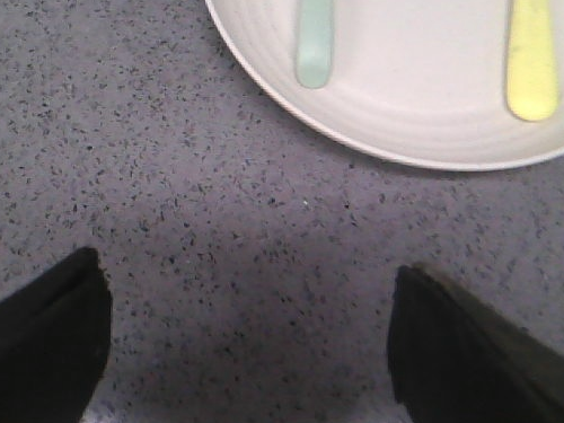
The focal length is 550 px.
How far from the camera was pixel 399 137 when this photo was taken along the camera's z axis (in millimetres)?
252

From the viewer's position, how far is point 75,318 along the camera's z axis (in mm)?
96

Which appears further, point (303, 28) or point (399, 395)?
point (303, 28)

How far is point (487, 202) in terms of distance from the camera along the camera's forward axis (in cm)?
25.6

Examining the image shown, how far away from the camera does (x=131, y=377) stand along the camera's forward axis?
22.4 cm

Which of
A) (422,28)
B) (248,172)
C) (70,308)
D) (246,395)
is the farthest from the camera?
(422,28)

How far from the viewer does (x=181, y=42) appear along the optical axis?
0.270 metres

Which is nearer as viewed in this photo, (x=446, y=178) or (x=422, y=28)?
(x=446, y=178)

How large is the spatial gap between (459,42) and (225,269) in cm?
16.3

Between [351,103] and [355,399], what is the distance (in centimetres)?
13.0

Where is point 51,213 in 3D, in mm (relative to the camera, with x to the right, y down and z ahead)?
(-101, 1, 240)

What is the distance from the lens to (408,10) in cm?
28.2

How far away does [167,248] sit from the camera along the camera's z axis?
23.9 centimetres

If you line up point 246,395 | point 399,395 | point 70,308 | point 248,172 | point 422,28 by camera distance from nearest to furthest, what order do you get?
point 70,308
point 399,395
point 246,395
point 248,172
point 422,28

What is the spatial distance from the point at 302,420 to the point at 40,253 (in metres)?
0.128

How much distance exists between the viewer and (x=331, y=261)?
0.242 meters

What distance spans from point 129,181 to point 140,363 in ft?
0.256

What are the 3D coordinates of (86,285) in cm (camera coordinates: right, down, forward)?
(-3.5, 1.3, 10.0)

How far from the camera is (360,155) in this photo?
0.850 feet

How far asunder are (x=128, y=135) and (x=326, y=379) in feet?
0.450

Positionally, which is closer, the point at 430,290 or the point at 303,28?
the point at 430,290

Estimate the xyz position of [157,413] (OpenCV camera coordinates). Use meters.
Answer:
(-0.048, 0.078, 0.221)

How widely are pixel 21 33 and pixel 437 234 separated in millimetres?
220
